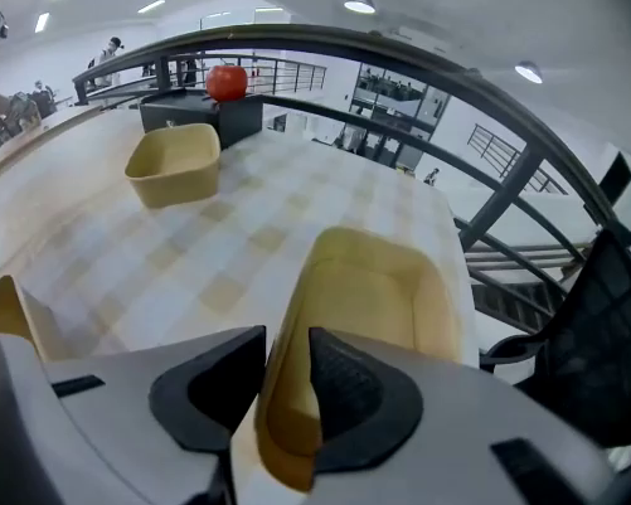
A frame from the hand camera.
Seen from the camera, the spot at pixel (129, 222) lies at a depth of 15.0 cm.
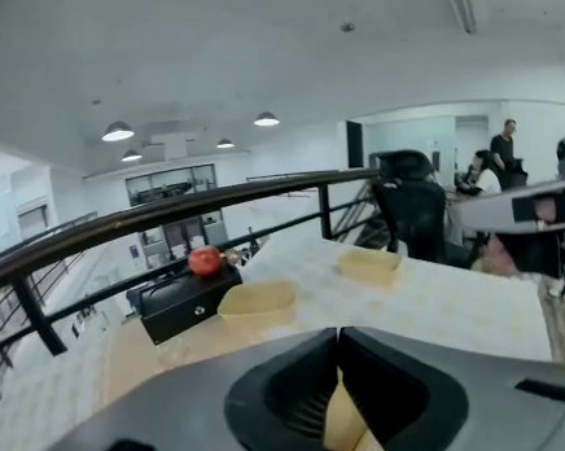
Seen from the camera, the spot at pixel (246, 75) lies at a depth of 382.7 cm.
